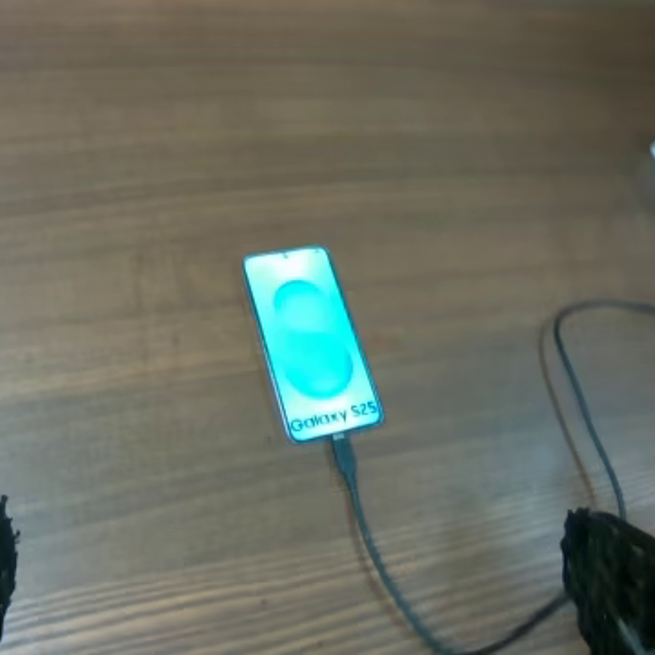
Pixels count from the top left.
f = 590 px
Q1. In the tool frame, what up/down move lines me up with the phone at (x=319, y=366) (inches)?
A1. down 5.5 in

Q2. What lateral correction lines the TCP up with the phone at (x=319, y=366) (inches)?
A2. right 0.5 in

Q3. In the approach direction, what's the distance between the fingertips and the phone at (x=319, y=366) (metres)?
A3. 0.300 m

